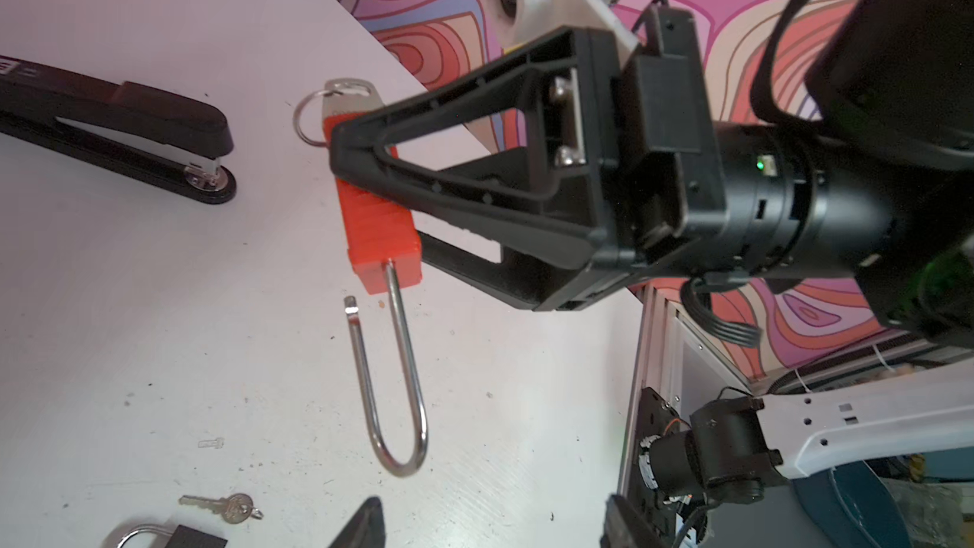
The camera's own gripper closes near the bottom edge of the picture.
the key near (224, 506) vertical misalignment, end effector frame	down by 135 mm
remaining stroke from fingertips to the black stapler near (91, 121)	234 mm
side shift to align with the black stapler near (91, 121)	left by 273 mm
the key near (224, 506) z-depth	250 mm
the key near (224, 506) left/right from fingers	left by 168 mm
